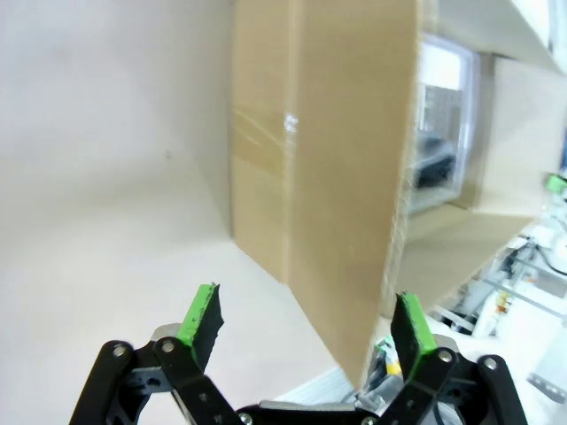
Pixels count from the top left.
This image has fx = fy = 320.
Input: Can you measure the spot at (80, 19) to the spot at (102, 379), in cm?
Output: 26.1 cm
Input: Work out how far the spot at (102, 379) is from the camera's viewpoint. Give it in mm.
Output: 78 mm
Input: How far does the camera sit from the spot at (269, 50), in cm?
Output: 20.9 cm
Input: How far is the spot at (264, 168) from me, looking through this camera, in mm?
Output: 248 mm
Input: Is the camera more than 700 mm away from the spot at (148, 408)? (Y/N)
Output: N
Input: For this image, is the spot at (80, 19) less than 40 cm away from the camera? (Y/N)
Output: Y
